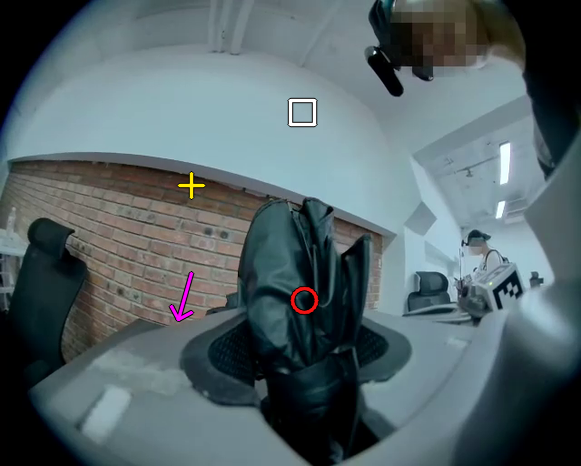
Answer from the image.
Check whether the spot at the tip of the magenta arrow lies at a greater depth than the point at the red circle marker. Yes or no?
yes
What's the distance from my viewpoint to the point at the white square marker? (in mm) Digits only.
672
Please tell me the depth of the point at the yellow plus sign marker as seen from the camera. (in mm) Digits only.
512
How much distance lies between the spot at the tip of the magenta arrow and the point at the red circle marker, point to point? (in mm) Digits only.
653
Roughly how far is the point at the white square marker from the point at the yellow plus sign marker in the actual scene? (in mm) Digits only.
759
